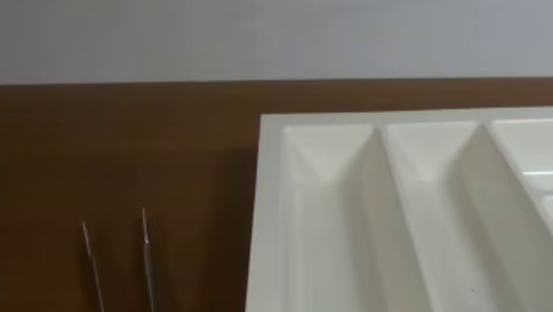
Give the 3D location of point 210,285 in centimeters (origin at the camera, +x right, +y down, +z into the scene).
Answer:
(-4.1, 8.1, 34.8)

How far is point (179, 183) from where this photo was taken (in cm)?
45.1

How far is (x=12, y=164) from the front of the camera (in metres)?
0.49

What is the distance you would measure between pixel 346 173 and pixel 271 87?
0.674 feet

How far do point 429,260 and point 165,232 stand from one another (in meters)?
0.18

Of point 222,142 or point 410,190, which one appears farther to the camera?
point 222,142

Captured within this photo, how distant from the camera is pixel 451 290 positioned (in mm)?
323

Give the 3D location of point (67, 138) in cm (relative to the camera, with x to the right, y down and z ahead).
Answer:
(-18.8, -1.5, 52.3)

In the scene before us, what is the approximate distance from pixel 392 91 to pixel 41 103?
0.36 meters

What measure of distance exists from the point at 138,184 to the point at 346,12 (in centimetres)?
28.5

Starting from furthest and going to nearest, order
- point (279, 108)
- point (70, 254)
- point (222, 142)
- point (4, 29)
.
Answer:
point (4, 29), point (279, 108), point (222, 142), point (70, 254)

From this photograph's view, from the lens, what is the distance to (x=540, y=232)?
0.31m

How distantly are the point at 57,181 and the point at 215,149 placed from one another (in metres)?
0.13

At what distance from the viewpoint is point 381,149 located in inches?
16.08

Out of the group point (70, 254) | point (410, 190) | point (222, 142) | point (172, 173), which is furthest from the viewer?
point (222, 142)

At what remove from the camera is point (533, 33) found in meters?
0.58

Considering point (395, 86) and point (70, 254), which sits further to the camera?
point (395, 86)

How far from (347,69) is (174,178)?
255mm

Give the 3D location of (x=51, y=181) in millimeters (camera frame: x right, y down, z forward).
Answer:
(-179, 21, 464)

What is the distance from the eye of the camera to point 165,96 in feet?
1.96

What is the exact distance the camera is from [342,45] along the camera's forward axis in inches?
23.73

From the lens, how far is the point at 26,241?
0.40 metres

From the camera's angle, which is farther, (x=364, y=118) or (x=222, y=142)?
(x=222, y=142)
